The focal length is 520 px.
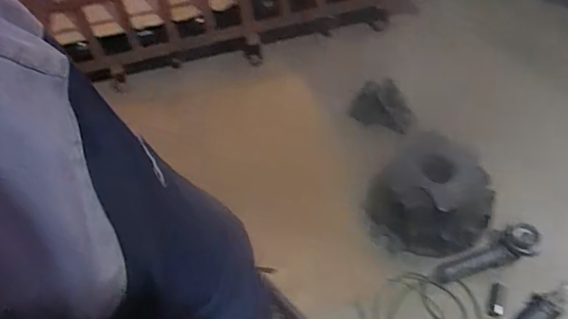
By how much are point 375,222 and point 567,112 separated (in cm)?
86.4

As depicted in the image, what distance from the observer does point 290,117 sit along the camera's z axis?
1.858 meters

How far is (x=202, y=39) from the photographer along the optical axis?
199.1cm

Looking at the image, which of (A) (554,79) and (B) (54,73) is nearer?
(B) (54,73)

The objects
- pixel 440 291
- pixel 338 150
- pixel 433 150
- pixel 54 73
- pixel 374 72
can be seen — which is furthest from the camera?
pixel 374 72

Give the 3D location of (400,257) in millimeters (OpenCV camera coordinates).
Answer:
(325, 273, 1444)

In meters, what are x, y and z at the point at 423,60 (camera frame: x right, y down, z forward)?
(0.549, -0.391, 2.034)

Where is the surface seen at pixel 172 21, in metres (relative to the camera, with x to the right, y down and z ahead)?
(-0.425, -0.528, 1.979)

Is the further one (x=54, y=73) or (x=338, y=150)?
(x=338, y=150)

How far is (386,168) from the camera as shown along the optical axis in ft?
4.967

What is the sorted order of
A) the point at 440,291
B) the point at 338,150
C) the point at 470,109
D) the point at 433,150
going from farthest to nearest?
the point at 470,109 > the point at 338,150 > the point at 433,150 > the point at 440,291

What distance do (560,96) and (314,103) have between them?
89.0 centimetres

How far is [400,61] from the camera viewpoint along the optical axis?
204.8cm

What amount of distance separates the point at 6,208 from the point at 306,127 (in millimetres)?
1648

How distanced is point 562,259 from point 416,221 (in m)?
0.390

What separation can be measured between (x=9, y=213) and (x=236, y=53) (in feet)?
6.247

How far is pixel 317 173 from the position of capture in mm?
1654

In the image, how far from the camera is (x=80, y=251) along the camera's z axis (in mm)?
199

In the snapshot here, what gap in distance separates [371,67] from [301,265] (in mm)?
939

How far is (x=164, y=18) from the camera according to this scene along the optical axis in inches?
77.77

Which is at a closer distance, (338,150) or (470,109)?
(338,150)

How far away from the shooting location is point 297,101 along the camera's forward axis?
193.1cm

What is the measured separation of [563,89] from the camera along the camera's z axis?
1880 millimetres
